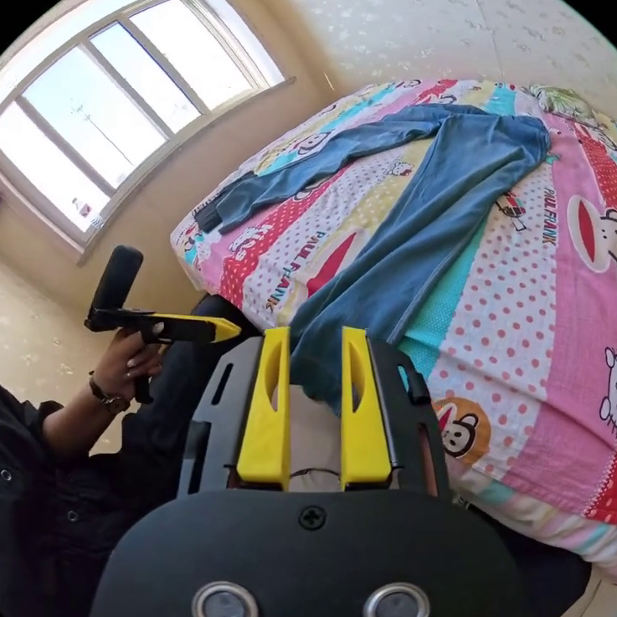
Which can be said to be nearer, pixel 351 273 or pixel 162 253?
pixel 351 273

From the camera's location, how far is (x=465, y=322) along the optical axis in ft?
0.67

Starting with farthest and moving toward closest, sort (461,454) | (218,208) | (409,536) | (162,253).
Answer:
(162,253)
(218,208)
(461,454)
(409,536)

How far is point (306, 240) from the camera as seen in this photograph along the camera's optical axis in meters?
0.39

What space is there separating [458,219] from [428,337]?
180mm

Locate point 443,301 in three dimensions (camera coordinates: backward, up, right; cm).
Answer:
(-22.7, 1.0, 14.4)

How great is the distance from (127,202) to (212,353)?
125.7cm

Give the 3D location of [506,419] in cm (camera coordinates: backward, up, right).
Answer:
(-14.1, -8.9, 17.1)

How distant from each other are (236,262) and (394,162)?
39.4cm

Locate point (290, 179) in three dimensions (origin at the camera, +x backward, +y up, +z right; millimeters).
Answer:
(-624, 370, -51)

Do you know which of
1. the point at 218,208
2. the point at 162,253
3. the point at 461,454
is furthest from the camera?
the point at 162,253

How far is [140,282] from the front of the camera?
3.939ft

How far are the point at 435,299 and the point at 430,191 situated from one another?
0.21m

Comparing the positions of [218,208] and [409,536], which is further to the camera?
[218,208]

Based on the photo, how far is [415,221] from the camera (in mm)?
291

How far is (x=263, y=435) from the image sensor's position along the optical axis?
0.06 metres

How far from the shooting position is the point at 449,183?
327 mm

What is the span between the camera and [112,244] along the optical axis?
1.04m

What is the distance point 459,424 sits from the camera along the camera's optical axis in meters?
0.17

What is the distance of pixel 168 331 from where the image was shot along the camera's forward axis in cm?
23.5

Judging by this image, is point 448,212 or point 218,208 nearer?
point 448,212

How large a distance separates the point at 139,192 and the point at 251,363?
1.49m

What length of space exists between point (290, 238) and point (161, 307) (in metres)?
1.27
